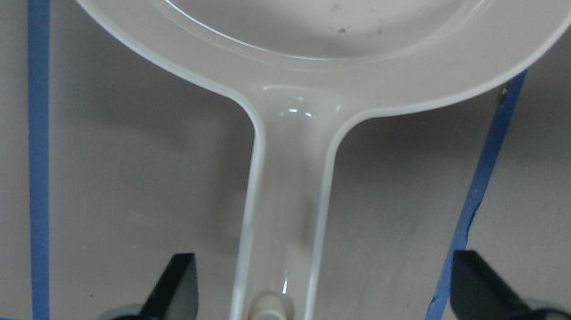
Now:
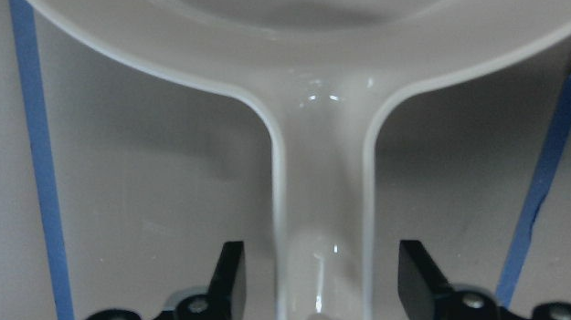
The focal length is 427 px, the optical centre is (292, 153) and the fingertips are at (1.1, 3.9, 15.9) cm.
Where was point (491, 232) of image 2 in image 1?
[435, 233]
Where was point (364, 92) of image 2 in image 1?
[332, 111]
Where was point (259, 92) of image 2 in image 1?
[251, 97]
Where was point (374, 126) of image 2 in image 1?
[336, 139]
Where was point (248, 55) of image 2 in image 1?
[244, 66]
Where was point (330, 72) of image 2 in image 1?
[307, 90]
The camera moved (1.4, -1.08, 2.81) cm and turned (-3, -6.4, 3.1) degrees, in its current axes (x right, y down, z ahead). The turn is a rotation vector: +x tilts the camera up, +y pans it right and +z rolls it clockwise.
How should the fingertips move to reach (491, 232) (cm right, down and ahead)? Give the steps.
In image 1: (435, 233)
Lens distortion: small
With the camera's turn undone = (435, 233) rotated by (3, 6.4, -3.1) degrees = (493, 204)
Shift in y = 204 - 232 = -28 px
Pixels from centre = 204 - 153 = 51 px
Depth = (focal length * move down - pixels from centre * move ahead) / shift = (427 * (-1.08) - 51 * 2.81) / (-28) = (-461.16 - 143.31) / (-28) = -604.47 / (-28) = 21.6 cm
Right of the camera = (x - centre x) * depth / focal length = (491 - 292) * 21.6 / 427 = 10.1 cm
Down from the camera = (y - centre y) * depth / focal length = (232 - 153) * 21.6 / 427 = 4.0 cm
From the fingertips = (right, down, depth) - fingertips = (10.1, 4.0, 21.6) - (1.1, 3.9, 15.9) = (9.0, 0.1, 5.7) cm
Between the fingers? no
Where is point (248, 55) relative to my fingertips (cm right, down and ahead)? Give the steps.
In image 1: (244, 66)
Lens distortion: small
With the camera's turn undone = (244, 66) rotated by (3, 6.4, -3.1) degrees = (286, 45)
Shift in x = 286 - 248 = 38 px
Pixels from centre = 286 - 292 = -6 px
Depth = (focal length * move right - pixels from centre * move ahead) / shift = (427 * 1.4 - (-6) * 2.81) / 38 = (597.8 - (-16.86)) / 38 = 614.66 / 38 = 16.2 cm
Right of the camera = (x - centre x) * depth / focal length = (248 - 292) * 16.2 / 427 = -1.7 cm
Down from the camera = (y - centre y) * depth / focal length = (55 - 153) * 16.2 / 427 = -3.7 cm
From the fingertips = (right, down, depth) - fingertips = (-1.7, -3.7, 16.2) - (1.1, 3.9, 15.9) = (-2.8, -7.6, 0.3) cm
Between the fingers? no
